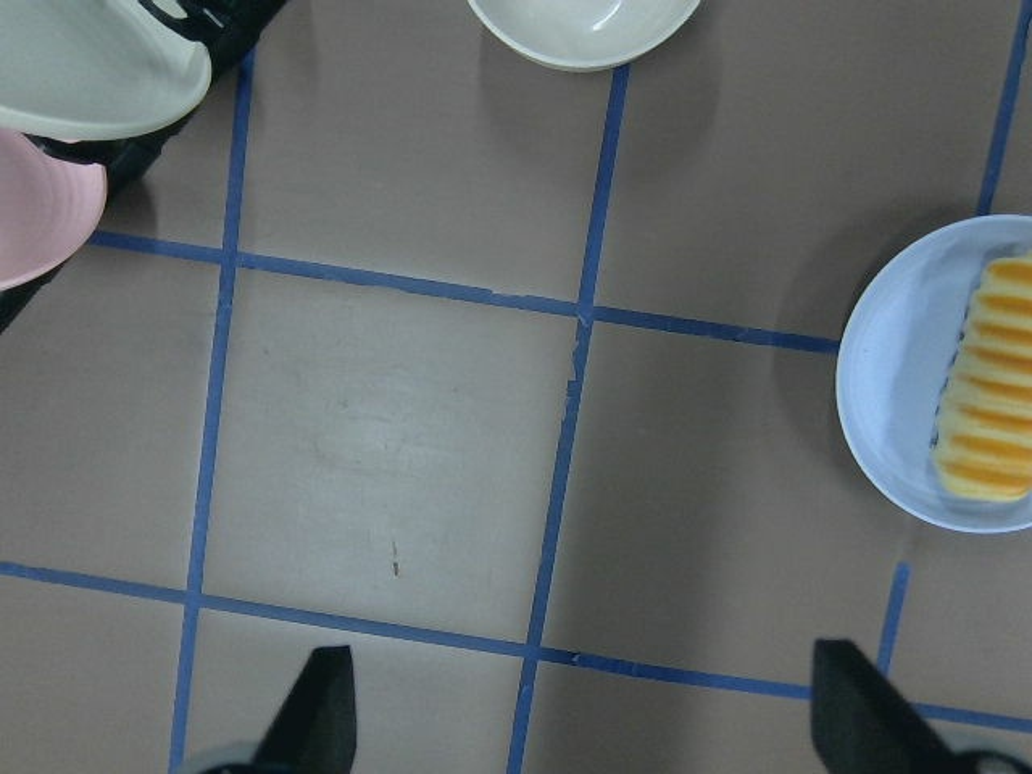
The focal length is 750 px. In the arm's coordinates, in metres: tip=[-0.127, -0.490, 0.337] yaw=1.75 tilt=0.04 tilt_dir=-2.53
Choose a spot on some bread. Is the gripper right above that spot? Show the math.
Bread: pixel (992, 379)
Going straight down, the gripper lands at: (552, 437)
Gap right in the picture ≈ 0.269 m
Gap up in the picture ≈ 0.035 m
Picture right, in the arm's axes = (cos(yaw), sin(yaw)) = (cos(1.75), sin(1.75)) = (-0.178, 0.984)
Picture up, in the arm's axes = (-sin(yaw), cos(yaw)) = (-0.984, -0.178)
Move = gap right × picture right + gap up × picture up = 0.269 × (-0.178, 0.984) + 0.035 × (-0.984, -0.178) = (-0.082, 0.258) m
Target = tip + move = (-0.127, -0.490) + (-0.082, 0.258) = (-0.209, -0.232) m
Length of the move = √((-0.082)² + 0.258²) = 0.271 m
Lined up (within 0.02 m)? 0.271 ≥ 0.02, so no
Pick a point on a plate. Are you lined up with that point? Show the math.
Plate: pixel (895, 371)
Going straight down, the gripper lands at: (552, 437)
Gap right in the picture ≈ 0.226 m
Gap up in the picture ≈ 0.039 m
Picture right, in the arm's axes = (cos(yaw), sin(yaw)) = (cos(1.75), sin(1.75)) = (-0.178, 0.984)
Picture up, in the arm's axes = (-sin(yaw), cos(yaw)) = (-0.984, -0.178)
Move = gap right × picture right + gap up × picture up = 0.226 × (-0.178, 0.984) + 0.039 × (-0.984, -0.178) = (-0.079, 0.215) m
Target = tip + move = (-0.127, -0.490) + (-0.079, 0.215) = (-0.206, -0.275) m
Length of the move = √((-0.079)² + 0.215²) = 0.229 m
Lined up (within 0.02 m)? 0.229 ≥ 0.02, so no
